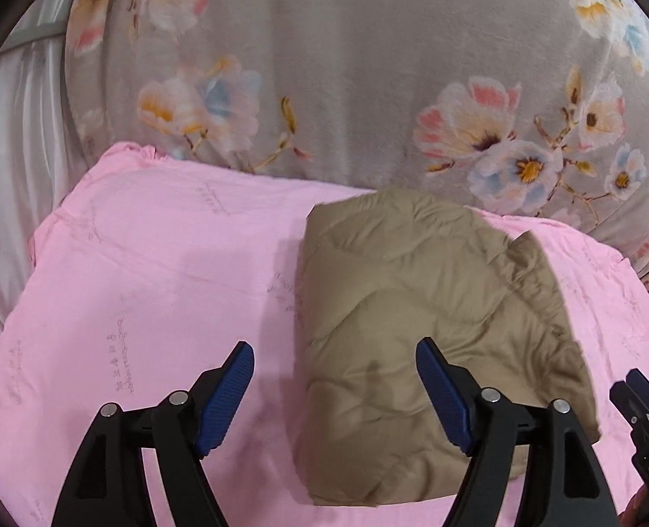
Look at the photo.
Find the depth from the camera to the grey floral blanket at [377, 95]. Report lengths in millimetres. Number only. 351
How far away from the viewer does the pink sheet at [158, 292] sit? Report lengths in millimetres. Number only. 283
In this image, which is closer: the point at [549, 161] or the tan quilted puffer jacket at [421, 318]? tan quilted puffer jacket at [421, 318]
